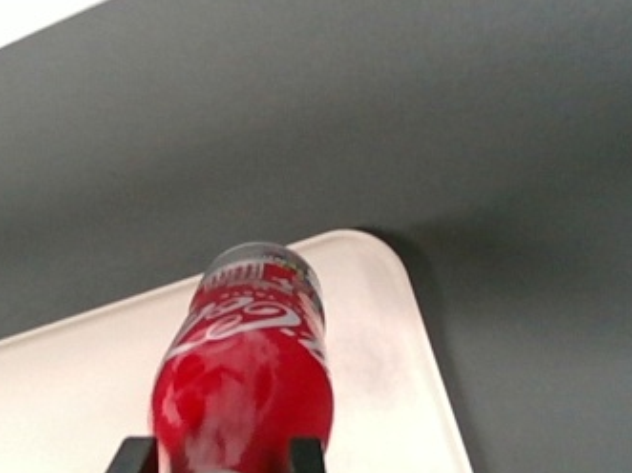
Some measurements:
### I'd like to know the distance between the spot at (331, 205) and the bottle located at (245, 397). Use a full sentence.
The actual distance between the spot at (331, 205) and the bottle located at (245, 397) is close to 0.239m.

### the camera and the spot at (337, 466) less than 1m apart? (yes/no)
Yes.

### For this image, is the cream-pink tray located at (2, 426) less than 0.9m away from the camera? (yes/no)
Yes.

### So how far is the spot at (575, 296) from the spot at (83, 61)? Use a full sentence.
The spot at (575, 296) and the spot at (83, 61) sit about 0.293m from each other.

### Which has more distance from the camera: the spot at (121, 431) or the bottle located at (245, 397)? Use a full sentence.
Ranking the bottle located at (245, 397) and the spot at (121, 431) by depth, the farther comes out as the spot at (121, 431).

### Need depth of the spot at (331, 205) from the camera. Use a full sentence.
The spot at (331, 205) appears at a camera distance of 0.388m.

